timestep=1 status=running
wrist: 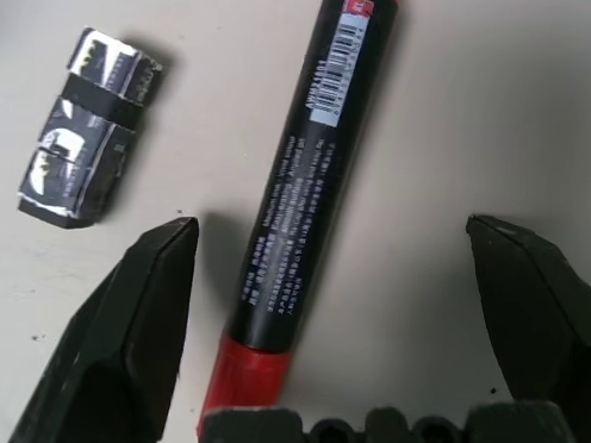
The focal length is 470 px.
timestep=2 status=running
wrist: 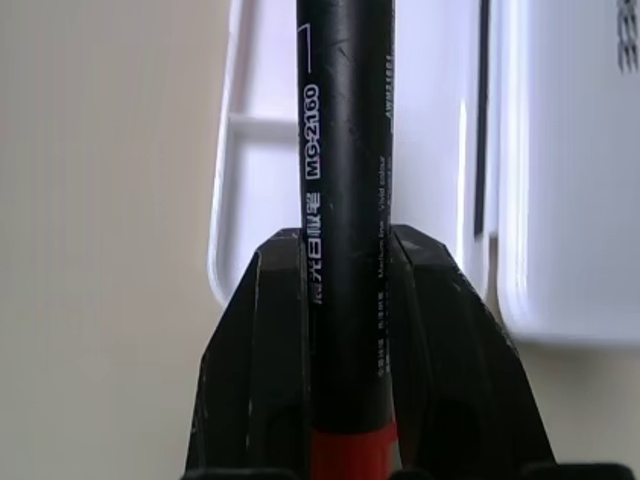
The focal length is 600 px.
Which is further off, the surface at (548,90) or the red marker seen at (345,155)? The surface at (548,90)
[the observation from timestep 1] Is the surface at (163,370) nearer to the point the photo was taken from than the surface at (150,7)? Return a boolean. True
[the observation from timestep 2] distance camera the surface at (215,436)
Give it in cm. 7.5 centimetres
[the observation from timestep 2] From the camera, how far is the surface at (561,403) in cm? 20.0 centimetres
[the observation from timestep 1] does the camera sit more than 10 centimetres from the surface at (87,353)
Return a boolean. False
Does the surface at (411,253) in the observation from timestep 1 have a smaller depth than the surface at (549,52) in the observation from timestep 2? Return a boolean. True
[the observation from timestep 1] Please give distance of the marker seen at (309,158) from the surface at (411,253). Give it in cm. 3.7 centimetres
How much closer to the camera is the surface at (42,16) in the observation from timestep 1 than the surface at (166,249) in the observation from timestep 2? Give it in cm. 6.4 centimetres
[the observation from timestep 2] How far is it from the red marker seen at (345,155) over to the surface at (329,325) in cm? 3.1 centimetres
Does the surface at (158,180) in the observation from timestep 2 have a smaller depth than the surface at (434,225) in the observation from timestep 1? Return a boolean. False
